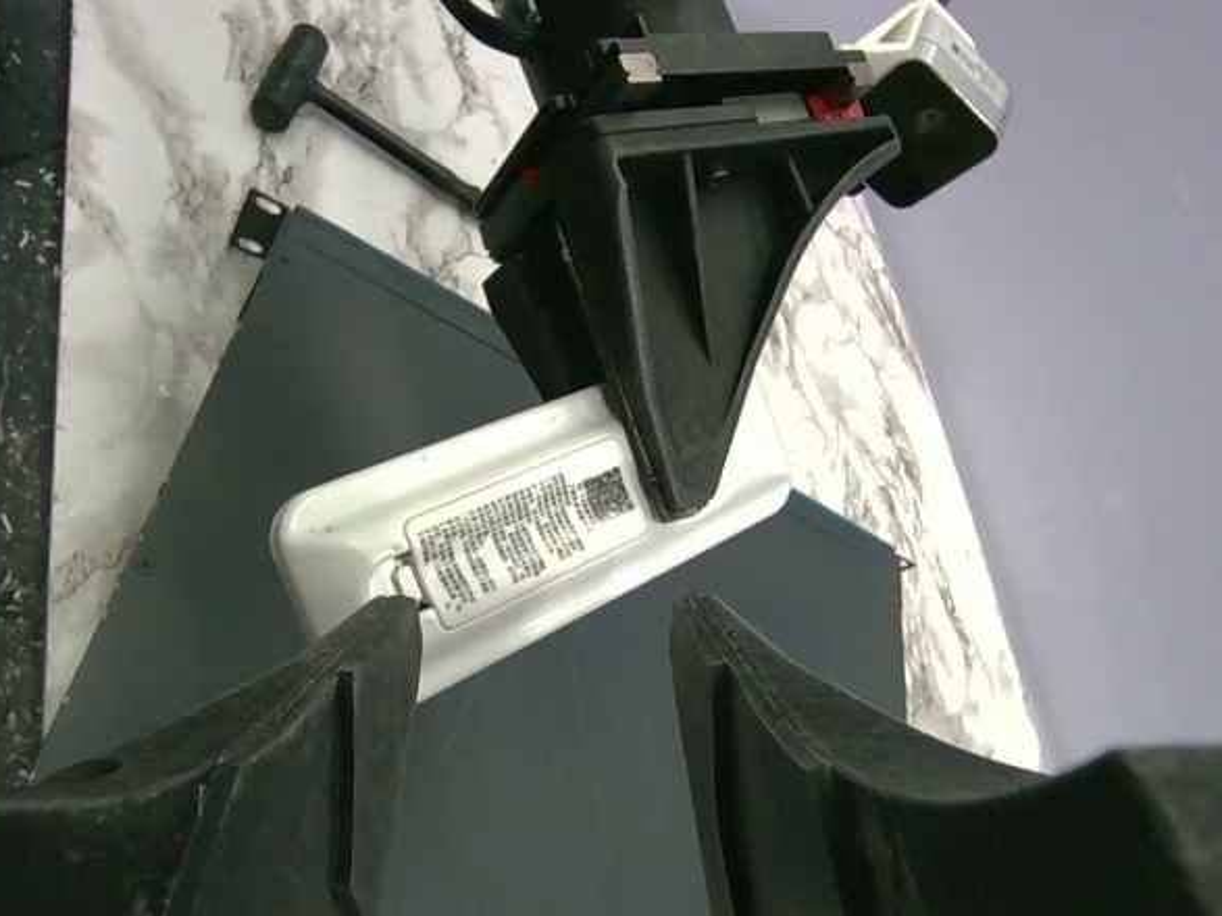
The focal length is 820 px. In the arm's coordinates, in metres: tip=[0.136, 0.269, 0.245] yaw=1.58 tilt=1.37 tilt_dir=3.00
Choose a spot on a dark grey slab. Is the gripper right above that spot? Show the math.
Dark grey slab: at (546, 844)
Spot straight below the gripper: (475, 645)
Offset right in the picture ≈ 0.124 m
Offset up in the picture ≈ -0.027 m
Picture right, in the arm's axes = (cos(yaw), sin(yaw)) = (cos(1.58), sin(1.58)) = (-0.009, 1.000)
Picture up, in the arm's axes = (-sin(yaw), cos(yaw)) = (-1.000, -0.009)
Move = offset right · picture right + offset up · picture up = 0.124 · (-0.009, 1.000) + (-0.027) · (-1.000, -0.009) = (0.026, 0.124) m
Goal = tip + move = (0.136, 0.269) + (0.026, 0.124) = (0.162, 0.393) m
Distance to move = √(0.026² + 0.124²) = 0.127 m
Lined up (within 0.02 m)? 0.127 ≥ 0.02, so no
